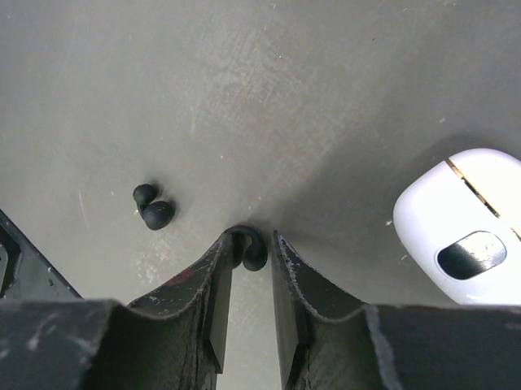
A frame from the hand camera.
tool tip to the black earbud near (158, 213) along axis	2 centimeters
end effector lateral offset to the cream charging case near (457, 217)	7 centimeters right
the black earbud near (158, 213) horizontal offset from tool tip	5 centimeters left
